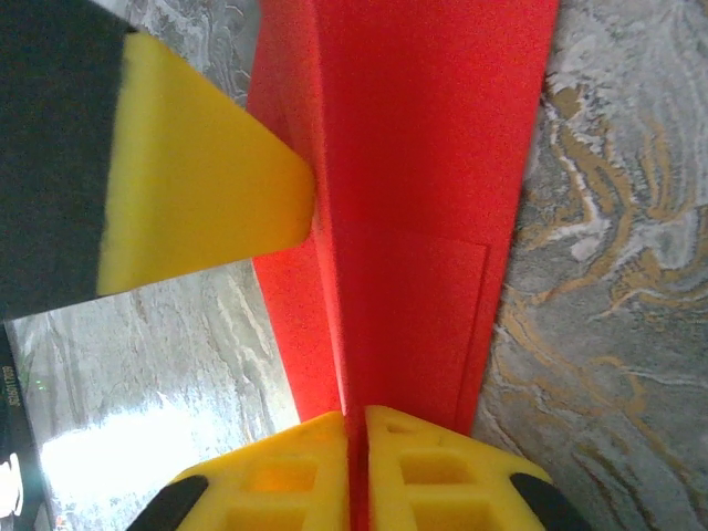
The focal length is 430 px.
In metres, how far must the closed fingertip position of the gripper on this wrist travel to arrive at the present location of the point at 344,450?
0.022

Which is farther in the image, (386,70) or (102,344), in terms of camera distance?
(102,344)

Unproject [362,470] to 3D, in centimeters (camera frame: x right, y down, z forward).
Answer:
(0.1, 4.1, 8.5)

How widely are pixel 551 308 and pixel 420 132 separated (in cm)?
4.4

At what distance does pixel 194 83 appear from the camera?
0.200ft

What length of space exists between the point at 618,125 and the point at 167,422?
0.568ft

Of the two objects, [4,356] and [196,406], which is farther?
[4,356]

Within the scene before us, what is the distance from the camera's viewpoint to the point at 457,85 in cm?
8.7

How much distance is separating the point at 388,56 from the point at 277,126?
47 mm

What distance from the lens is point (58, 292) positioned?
0.179ft

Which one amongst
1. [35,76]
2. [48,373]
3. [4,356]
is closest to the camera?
[35,76]

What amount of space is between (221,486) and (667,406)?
0.067m

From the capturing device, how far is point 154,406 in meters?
0.176

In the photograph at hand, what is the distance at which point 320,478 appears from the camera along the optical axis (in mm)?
64

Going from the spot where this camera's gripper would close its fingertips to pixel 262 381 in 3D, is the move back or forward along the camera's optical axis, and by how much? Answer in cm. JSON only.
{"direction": "forward", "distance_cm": 3.6}

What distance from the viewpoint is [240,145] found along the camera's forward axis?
0.069 meters

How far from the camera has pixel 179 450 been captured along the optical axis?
160 mm

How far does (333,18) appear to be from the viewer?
105mm

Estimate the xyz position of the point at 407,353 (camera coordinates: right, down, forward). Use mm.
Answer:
(11, 19, 92)

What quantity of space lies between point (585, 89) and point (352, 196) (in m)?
0.050

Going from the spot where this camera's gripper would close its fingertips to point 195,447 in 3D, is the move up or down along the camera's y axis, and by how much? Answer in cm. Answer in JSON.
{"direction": "down", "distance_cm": 2.9}

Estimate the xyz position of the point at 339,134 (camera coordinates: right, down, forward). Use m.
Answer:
(-0.004, -0.031, 0.102)

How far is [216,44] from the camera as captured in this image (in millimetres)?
158

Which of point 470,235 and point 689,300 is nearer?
point 689,300

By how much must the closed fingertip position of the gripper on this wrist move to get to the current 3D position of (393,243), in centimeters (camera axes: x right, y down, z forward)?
(0.7, -4.0, 0.1)

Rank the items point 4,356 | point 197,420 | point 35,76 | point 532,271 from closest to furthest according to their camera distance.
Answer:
point 35,76 → point 532,271 → point 197,420 → point 4,356
